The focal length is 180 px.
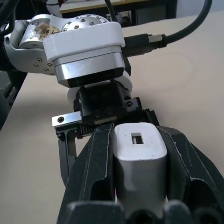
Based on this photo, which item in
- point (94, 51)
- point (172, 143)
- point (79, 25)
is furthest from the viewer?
point (79, 25)

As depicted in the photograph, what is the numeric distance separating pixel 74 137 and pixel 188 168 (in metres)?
0.11

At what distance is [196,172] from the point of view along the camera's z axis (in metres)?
0.06

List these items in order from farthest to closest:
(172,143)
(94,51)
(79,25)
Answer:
(79,25) → (94,51) → (172,143)

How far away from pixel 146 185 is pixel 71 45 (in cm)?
8.6

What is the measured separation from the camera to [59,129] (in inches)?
6.02

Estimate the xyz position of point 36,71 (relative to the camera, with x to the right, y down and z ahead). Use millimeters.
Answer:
(-95, -50, 235)

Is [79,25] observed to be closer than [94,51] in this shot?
No

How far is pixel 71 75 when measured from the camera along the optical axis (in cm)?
11.3

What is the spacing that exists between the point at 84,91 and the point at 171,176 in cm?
10.1

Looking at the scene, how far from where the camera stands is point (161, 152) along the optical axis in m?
0.07

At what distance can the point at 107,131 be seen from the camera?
8.0 cm

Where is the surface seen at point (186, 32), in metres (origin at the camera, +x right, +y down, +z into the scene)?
(0.056, -0.060, 0.135)

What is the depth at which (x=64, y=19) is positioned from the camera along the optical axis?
0.21 meters

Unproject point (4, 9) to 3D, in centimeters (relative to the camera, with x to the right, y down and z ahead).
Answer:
(-6.5, -6.2, 11.4)

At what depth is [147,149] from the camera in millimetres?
74

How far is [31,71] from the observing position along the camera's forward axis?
23.6 centimetres

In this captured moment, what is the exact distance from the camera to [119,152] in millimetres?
73

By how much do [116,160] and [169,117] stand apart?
7.65 inches

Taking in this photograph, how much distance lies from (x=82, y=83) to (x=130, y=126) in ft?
0.18

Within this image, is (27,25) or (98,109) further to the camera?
(27,25)

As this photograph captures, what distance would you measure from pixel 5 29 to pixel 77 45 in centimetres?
13.9

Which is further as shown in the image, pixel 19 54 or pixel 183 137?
pixel 19 54
